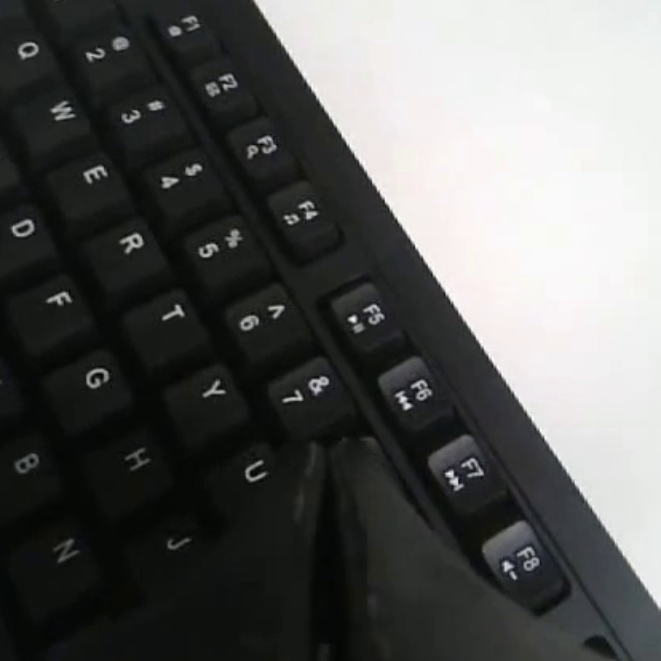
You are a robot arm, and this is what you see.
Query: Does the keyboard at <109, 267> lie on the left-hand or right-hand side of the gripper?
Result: Left.
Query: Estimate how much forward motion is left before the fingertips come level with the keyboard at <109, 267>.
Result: About 60mm.
